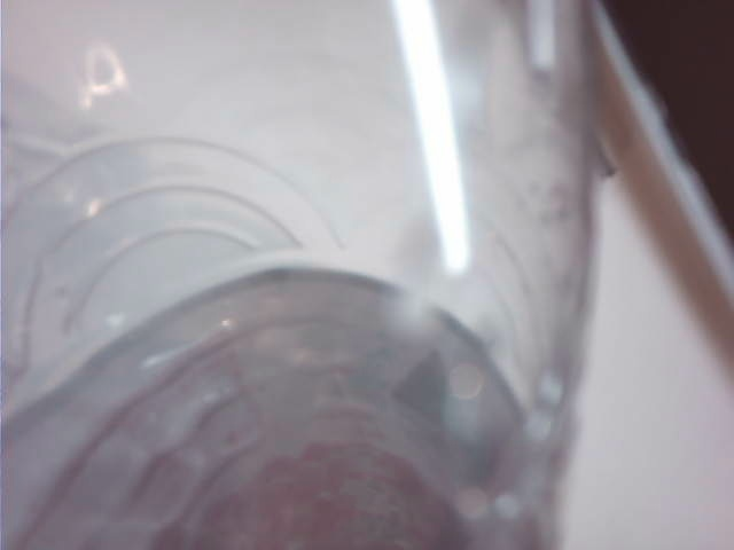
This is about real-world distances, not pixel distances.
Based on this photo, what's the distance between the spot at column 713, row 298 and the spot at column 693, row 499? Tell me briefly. Estimated: 25.4cm.
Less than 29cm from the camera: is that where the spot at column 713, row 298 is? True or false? False
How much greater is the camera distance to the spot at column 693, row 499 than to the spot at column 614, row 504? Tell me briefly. About 8.8cm further away.
